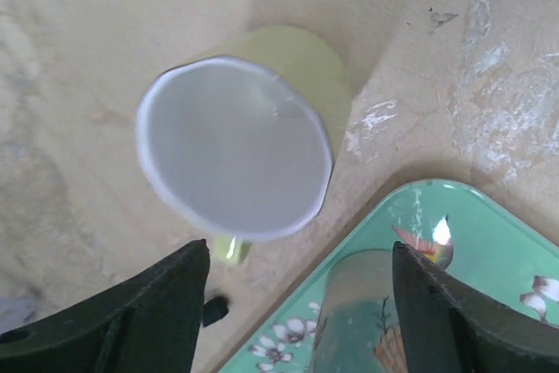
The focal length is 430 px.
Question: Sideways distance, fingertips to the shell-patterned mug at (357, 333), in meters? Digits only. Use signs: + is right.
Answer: 0.029

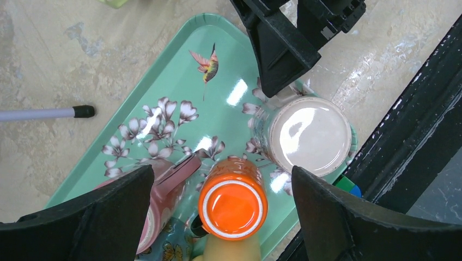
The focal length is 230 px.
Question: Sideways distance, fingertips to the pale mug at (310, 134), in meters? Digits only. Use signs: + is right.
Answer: 0.075

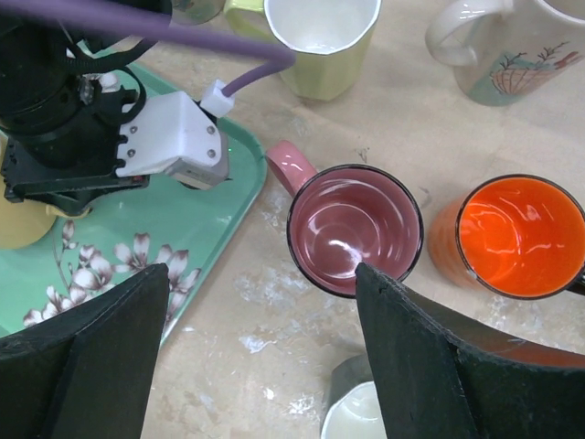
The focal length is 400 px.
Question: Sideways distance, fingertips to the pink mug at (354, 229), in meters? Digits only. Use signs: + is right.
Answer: 0.084

